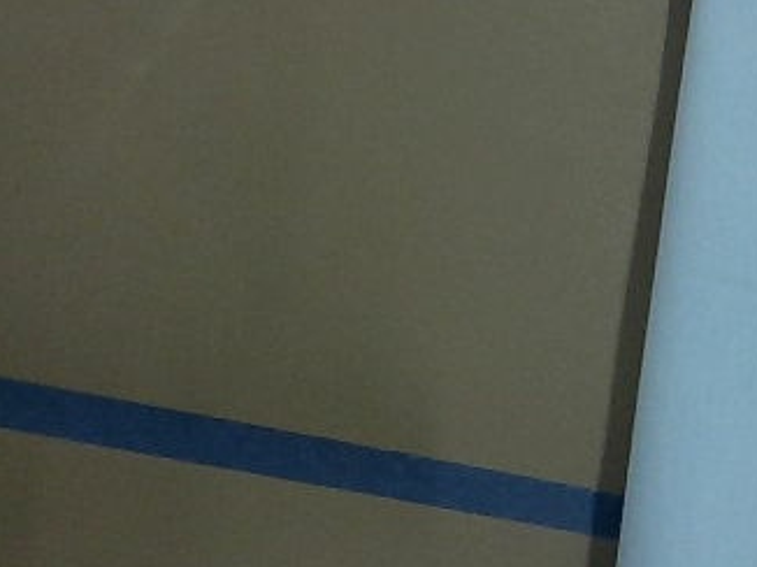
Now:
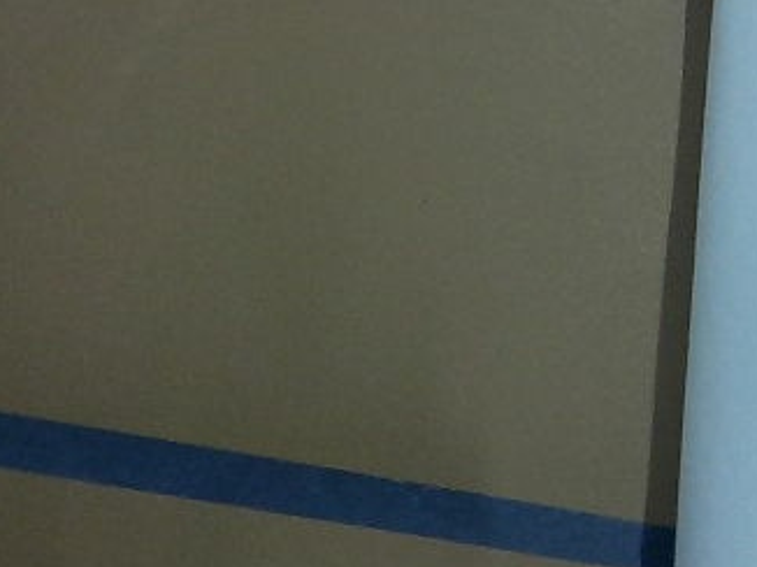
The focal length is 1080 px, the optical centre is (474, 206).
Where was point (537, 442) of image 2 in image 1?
[507, 411]
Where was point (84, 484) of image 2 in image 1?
[97, 443]
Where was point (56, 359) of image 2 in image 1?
[73, 331]
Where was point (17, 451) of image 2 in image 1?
[38, 413]
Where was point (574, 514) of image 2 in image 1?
[539, 476]
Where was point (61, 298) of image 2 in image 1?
[77, 277]
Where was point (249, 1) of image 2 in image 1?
[249, 5]
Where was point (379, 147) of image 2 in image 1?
[367, 141]
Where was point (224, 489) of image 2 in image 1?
[221, 449]
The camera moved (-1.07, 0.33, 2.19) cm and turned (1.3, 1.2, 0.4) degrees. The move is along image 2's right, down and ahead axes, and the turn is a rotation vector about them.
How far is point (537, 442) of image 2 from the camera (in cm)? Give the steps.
In image 1: (507, 411)
Lens distortion: small
With the camera's turn undone = (507, 411) rotated by (-1.3, -1.2, -0.4) degrees = (486, 436)
Disparity in x = 486 − 537 = -51 px
Pixels from centre = 486 − 474 = 12 px
Depth = (focal length × move right − pixels from centre × move ahead) ÷ disparity = (1080 × (-1.07) − 12 × 2.19) ÷ (-51) = (-1155.6 − 26.28) ÷ (-51) = -1181.88 ÷ (-51) = 23.2 cm
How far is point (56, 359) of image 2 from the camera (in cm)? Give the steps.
In image 1: (73, 331)
Lens distortion: small
With the camera's turn undone = (73, 331) rotated by (-1.3, -1.2, -0.4) degrees = (47, 360)
Disparity in x = 47 − 56 = -9 px, too small to triangulate
Estimated depth ≈ 21.0 cm
